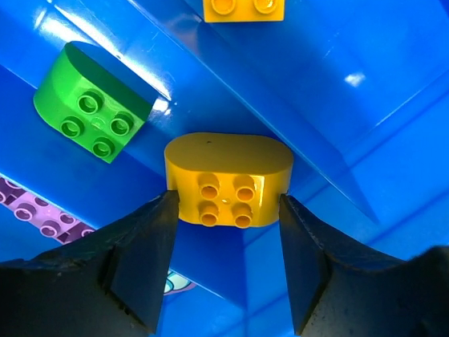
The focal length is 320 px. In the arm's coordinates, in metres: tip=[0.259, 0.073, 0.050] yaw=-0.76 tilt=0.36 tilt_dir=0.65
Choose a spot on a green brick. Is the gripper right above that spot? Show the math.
Green brick: at (82, 100)
Spot straight below the gripper: (227, 199)
Offset right in the picture ≈ -0.063 m
Offset up in the picture ≈ 0.045 m
Picture right, in the arm's axes = (cos(yaw), sin(yaw)) = (cos(-0.76), sin(-0.76)) = (0.725, -0.689)
Picture up, in the arm's axes = (-sin(yaw), cos(yaw)) = (0.689, 0.725)
Move = offset right × picture right + offset up × picture up = -0.063 × (0.725, -0.689) + 0.045 × (0.689, 0.725) = (-0.015, 0.076) m
Goal = tip + move = (0.259, 0.073) + (-0.015, 0.076) = (0.244, 0.149) m
Distance to move = √((-0.015)² + 0.076²) = 0.077 m
Lined up (within 0.02 m)? 0.077 ≥ 0.02, so no
